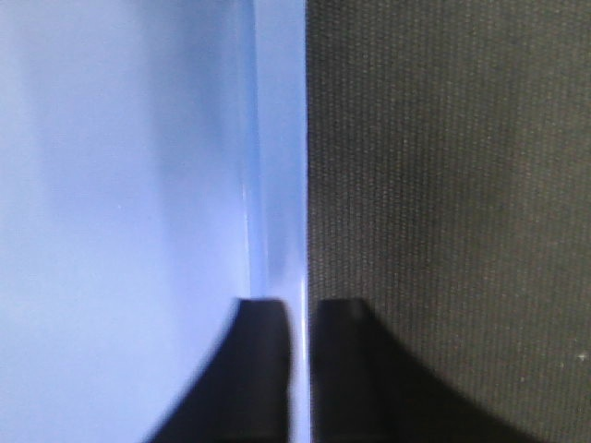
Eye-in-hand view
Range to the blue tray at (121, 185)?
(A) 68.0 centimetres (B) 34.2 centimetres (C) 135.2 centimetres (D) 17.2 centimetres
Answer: (D) 17.2 centimetres
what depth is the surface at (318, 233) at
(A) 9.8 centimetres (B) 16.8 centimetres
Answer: (B) 16.8 centimetres
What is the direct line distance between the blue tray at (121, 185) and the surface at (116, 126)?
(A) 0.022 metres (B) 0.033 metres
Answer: (A) 0.022 metres
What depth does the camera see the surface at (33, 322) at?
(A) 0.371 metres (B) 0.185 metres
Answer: (B) 0.185 metres
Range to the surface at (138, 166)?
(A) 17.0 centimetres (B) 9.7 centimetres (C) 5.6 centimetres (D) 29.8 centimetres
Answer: (A) 17.0 centimetres
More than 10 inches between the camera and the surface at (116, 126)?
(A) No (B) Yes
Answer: (A) No
